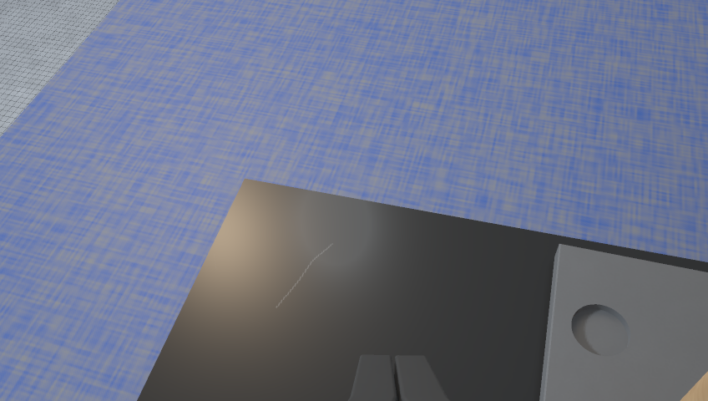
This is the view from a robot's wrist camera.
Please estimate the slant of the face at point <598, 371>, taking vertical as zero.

90 deg

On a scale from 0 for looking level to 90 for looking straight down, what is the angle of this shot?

51 deg

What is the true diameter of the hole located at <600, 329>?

0.7 in

